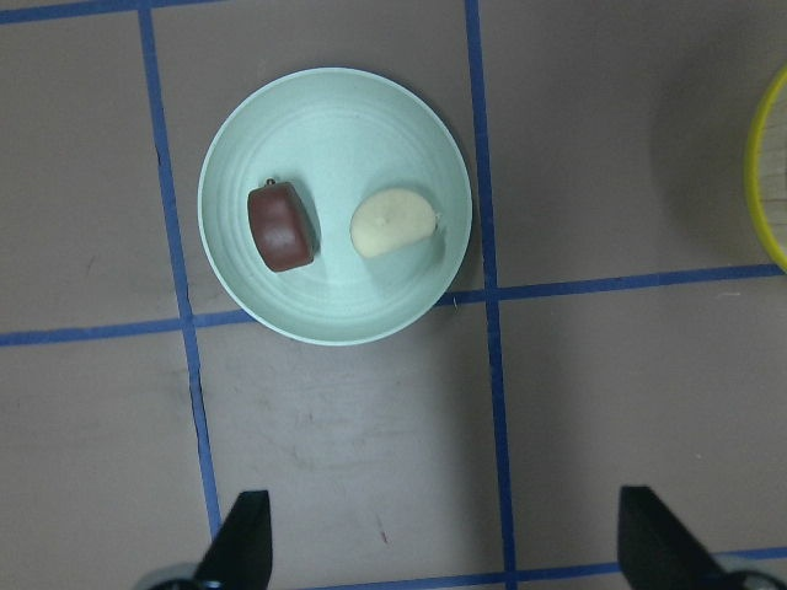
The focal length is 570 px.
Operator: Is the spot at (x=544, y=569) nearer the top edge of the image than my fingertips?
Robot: No.
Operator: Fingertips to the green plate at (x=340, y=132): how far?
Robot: 32.9 centimeters.
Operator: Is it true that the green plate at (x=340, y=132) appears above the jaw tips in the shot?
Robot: Yes.
